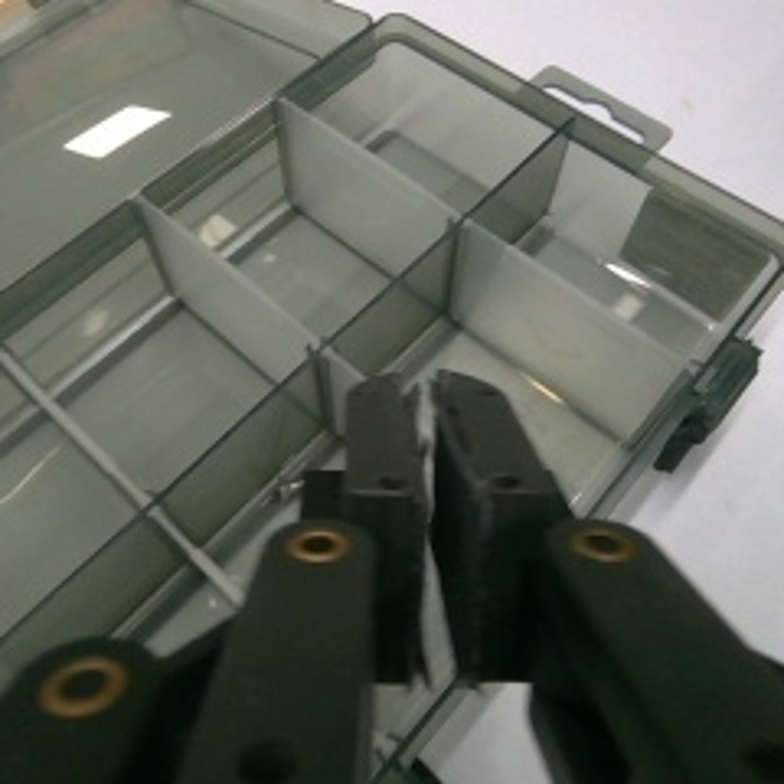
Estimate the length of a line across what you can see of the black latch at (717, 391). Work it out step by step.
Actual size: about 3.4 cm
Edge pixels: (665, 469), (749, 344)
Size in pixels = sqrt((749 - 665)^2 + (469 - 344)^2) = 151 px
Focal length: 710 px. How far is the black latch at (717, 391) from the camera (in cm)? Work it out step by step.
Depth = focal length * actual size / size in pixels = 710 * 3.4 / 151 = 16.0 cm
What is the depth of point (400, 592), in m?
0.077
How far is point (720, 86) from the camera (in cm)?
24.3
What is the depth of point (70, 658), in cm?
5.8
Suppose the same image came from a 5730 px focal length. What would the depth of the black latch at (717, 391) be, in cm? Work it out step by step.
Depth = focal length * actual size / size in pixels = 5730 * 3.4 / 151 = 129.0 cm
